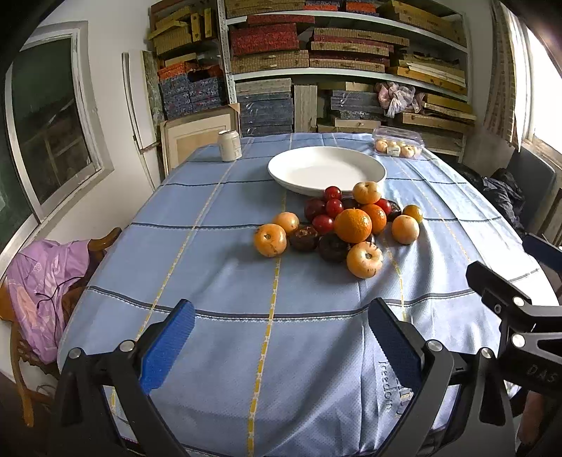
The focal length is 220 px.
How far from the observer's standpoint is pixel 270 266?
28.1 centimetres

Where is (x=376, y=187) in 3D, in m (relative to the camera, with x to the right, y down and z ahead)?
(0.143, -0.078, 0.299)

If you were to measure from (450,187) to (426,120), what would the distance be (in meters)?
1.14

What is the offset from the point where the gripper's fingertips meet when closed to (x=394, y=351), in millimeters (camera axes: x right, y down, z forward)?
(49, 13, -56)

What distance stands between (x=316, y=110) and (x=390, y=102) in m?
0.54

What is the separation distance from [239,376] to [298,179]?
38.5 centimetres

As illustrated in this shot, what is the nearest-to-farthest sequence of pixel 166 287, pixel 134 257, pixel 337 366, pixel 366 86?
pixel 337 366, pixel 166 287, pixel 134 257, pixel 366 86

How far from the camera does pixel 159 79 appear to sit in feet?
3.87

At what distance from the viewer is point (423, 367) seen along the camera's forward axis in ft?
0.18

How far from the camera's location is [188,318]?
100 mm

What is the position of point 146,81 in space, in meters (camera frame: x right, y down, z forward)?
(-1.029, -1.198, 1.059)

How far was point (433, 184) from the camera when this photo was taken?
1.412 feet

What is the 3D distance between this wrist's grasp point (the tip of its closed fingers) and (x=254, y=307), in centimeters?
11.6

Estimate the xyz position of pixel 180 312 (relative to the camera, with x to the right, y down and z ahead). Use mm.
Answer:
(-49, 35, 92)

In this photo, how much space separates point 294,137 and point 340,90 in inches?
34.58

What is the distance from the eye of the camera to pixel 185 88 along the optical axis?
4.109 ft

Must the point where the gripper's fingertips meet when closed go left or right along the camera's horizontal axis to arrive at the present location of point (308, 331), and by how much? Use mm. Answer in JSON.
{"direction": "right", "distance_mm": 27}

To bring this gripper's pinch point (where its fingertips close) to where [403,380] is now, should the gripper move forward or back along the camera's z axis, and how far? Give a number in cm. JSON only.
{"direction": "back", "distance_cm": 6.7}

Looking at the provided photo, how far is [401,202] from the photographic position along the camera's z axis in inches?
14.83

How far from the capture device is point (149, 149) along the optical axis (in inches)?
52.03

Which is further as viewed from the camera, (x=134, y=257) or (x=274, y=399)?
(x=134, y=257)

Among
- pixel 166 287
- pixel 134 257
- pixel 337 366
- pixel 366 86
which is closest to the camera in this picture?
pixel 337 366

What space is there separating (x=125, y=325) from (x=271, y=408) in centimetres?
20.7

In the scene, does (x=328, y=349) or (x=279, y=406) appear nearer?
(x=279, y=406)

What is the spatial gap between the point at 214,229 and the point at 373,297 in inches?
10.53

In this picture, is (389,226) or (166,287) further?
(389,226)

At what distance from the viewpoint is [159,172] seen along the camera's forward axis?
1.51 m
